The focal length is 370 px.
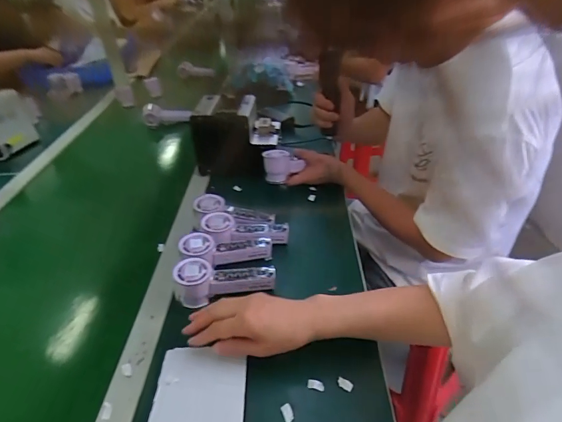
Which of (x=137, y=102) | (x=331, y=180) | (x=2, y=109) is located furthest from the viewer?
(x=137, y=102)

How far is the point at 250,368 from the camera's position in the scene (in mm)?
456

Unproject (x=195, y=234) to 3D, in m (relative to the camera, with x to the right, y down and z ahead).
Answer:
(-0.138, 0.038, 0.606)

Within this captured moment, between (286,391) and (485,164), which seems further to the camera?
(485,164)

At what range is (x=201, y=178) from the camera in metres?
0.88

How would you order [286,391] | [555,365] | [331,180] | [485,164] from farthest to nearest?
1. [331,180]
2. [485,164]
3. [286,391]
4. [555,365]

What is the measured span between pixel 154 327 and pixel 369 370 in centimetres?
30.0

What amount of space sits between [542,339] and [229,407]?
0.32 m

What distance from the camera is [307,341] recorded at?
455 millimetres

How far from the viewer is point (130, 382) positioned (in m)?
0.47

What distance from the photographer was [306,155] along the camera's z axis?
794mm

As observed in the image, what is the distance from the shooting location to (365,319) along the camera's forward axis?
464 mm

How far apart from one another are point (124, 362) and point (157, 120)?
2.695 ft

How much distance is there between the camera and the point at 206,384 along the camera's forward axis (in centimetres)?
44.9

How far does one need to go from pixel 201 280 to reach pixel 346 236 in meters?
0.29

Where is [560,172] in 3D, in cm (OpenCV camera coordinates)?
(56.7, -7.8, 75.6)

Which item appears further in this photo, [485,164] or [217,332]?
[485,164]

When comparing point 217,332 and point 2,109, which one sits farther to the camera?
point 2,109

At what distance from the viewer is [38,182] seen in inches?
50.64

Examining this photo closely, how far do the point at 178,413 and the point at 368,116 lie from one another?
719 millimetres

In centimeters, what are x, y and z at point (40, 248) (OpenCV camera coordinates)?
(-71.1, 11.1, 110.5)

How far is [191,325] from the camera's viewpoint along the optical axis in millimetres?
480

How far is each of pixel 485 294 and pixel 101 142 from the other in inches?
46.18
